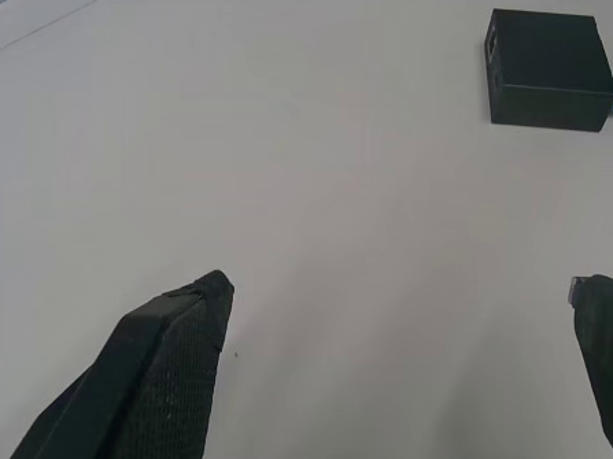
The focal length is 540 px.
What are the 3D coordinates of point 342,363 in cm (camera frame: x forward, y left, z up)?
(15.3, -1.0, -3.8)

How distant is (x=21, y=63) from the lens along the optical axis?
0.276 metres

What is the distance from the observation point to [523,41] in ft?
0.737

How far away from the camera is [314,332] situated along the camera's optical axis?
0.160m

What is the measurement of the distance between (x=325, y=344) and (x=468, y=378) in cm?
4.2

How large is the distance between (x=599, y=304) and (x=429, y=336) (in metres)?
0.076

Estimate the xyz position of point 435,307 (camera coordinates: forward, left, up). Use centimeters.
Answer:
(16.4, -4.0, -2.4)

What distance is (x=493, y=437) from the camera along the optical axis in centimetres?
13.5

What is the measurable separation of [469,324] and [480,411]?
2.7 centimetres

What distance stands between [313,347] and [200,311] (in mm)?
74

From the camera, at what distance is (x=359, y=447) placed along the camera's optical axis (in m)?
0.136

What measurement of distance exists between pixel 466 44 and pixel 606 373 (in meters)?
0.214

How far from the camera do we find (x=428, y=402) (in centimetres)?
14.4

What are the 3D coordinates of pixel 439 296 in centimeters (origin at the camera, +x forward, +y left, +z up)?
(16.6, -4.2, -2.1)

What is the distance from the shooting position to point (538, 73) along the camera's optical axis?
211 millimetres

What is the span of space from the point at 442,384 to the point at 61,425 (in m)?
0.109

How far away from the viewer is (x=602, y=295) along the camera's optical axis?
0.085 metres

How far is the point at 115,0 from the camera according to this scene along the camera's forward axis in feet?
1.020
